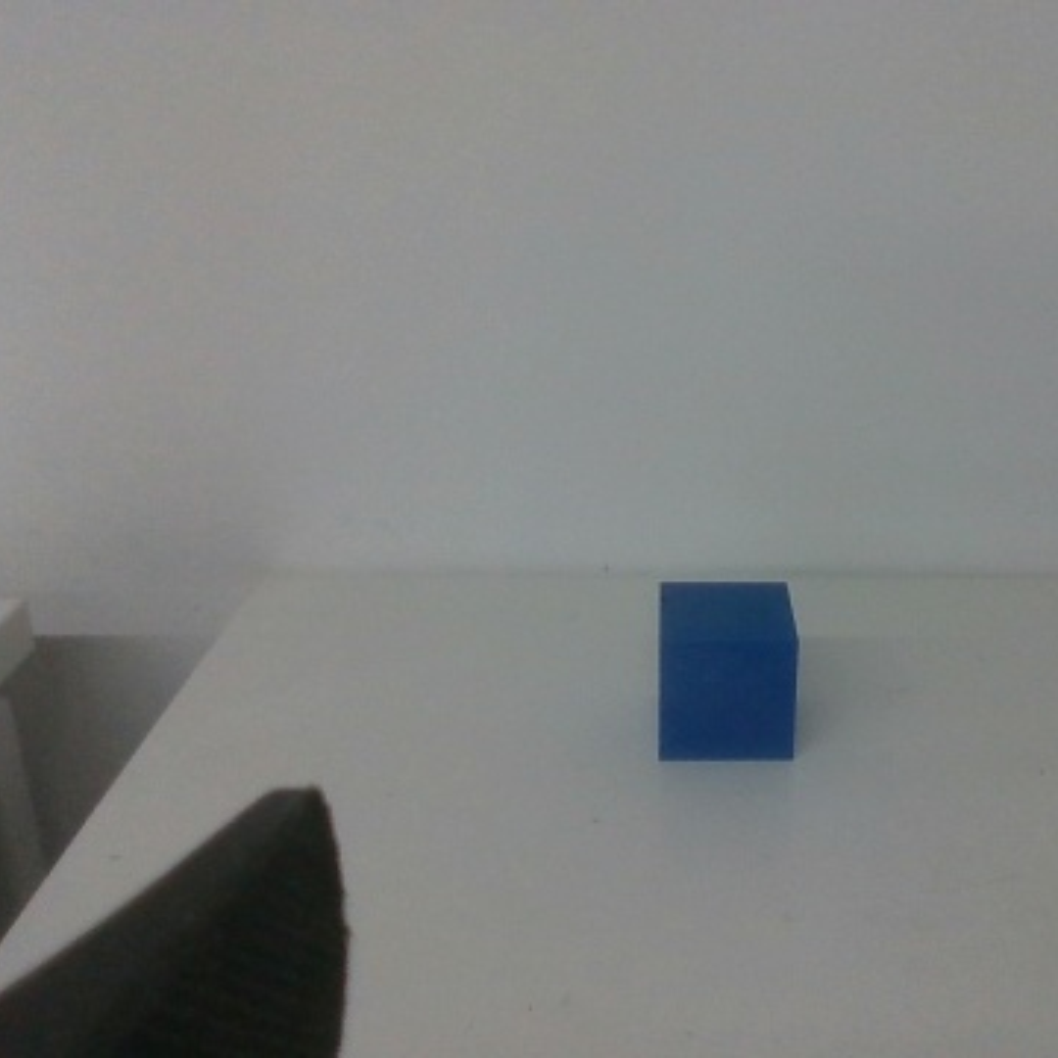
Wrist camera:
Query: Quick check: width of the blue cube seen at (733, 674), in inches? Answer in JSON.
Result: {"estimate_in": 1.9}
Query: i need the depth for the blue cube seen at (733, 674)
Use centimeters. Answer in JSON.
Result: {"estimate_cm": 47.9}
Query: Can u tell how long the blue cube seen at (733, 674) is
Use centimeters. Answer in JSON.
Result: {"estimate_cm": 6.9}
